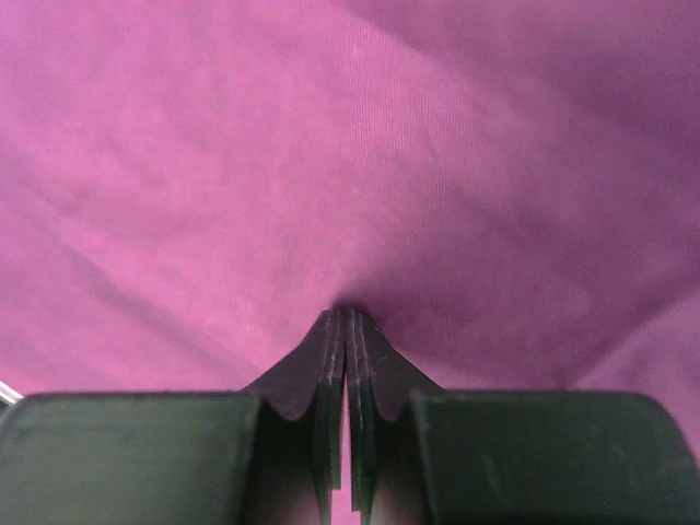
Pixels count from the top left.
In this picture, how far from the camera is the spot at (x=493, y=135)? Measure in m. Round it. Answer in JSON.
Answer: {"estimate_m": 0.10}
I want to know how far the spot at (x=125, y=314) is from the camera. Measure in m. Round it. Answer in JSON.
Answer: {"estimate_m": 0.20}
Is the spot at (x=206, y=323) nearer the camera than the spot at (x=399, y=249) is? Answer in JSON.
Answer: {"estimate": false}
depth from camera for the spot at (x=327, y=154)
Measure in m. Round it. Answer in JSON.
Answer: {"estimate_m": 0.12}
